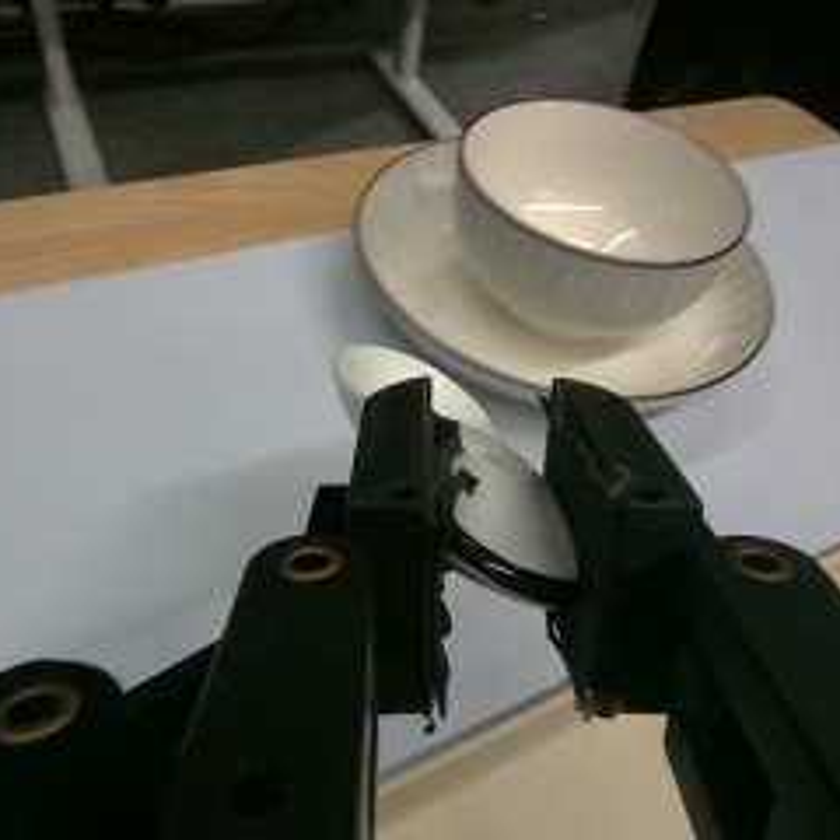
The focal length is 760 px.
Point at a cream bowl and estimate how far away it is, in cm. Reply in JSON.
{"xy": [603, 208], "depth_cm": 33.9}
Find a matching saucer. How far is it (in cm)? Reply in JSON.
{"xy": [673, 358], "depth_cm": 31.4}
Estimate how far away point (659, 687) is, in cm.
8.4
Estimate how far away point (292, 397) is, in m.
0.293
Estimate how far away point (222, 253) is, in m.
0.344
